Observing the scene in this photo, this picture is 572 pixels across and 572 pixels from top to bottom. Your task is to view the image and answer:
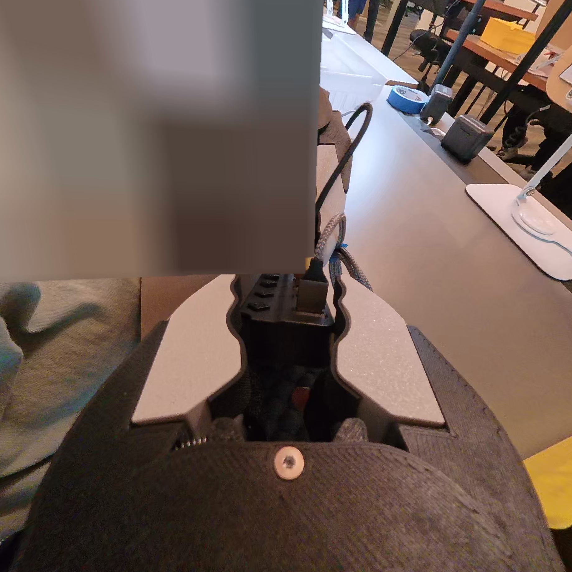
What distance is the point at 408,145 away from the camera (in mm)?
535

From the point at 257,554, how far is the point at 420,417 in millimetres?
45

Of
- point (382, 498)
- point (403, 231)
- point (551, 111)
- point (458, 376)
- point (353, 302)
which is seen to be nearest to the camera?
point (382, 498)

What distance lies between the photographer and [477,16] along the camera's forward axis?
0.676 meters

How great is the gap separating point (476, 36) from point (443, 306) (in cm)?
244.0

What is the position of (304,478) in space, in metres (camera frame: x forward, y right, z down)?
(0.047, 0.004, 0.037)

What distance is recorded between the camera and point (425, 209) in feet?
1.350

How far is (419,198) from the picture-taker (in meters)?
0.425

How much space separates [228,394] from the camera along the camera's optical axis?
0.069 m

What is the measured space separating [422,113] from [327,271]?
0.627 metres

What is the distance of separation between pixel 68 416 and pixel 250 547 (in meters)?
0.252

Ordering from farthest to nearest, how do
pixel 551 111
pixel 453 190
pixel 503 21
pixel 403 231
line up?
pixel 503 21 > pixel 551 111 > pixel 453 190 > pixel 403 231

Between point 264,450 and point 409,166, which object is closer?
point 264,450

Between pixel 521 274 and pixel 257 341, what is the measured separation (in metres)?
0.440

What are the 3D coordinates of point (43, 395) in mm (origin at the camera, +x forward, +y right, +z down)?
(189, -181, 82)

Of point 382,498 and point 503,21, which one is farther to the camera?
point 503,21

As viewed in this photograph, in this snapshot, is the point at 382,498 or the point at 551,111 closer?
the point at 382,498

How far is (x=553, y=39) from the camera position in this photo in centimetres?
131.3

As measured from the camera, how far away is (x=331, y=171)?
183mm

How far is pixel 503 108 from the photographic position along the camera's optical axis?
9.911 feet

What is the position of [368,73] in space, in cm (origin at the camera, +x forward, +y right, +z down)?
(45.8, 15.0, -38.5)

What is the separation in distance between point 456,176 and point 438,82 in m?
0.526

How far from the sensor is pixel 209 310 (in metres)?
0.098
